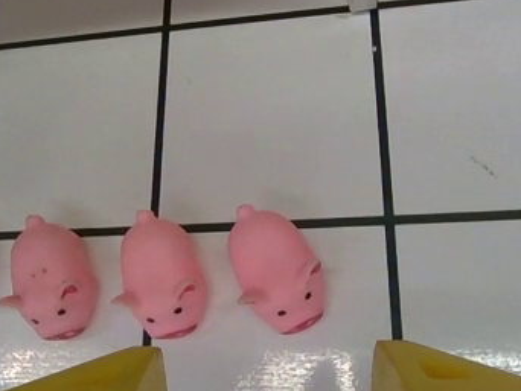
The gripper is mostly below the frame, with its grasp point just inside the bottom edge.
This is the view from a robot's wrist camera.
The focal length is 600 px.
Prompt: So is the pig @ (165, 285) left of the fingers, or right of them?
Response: left

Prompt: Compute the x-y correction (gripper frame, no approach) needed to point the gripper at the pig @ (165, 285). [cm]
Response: left 3.6; down 7.2

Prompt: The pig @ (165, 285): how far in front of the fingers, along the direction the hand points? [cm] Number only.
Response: 11.2

